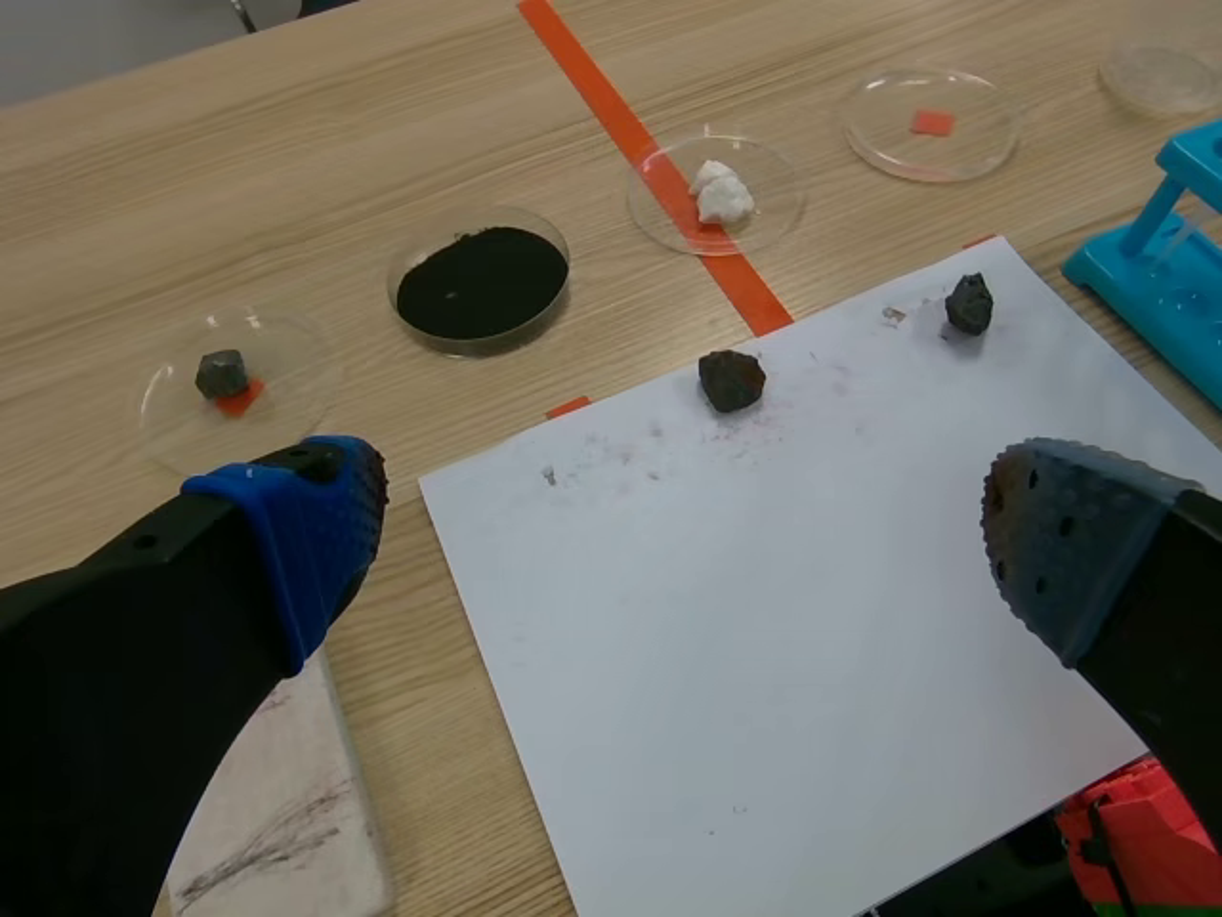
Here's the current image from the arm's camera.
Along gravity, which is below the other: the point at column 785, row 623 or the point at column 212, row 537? The point at column 785, row 623.
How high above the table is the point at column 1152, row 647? 18.1 centimeters.
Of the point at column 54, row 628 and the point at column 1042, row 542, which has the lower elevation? The point at column 1042, row 542.
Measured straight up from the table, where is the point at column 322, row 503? 18.7 centimeters.
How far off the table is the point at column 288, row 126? 0.0 centimeters.
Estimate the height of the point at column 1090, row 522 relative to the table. 18.3 centimeters.
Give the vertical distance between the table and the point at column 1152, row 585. 18.6 centimeters.
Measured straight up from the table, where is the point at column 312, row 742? 1.6 centimeters.
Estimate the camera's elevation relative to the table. 26.6 centimeters.
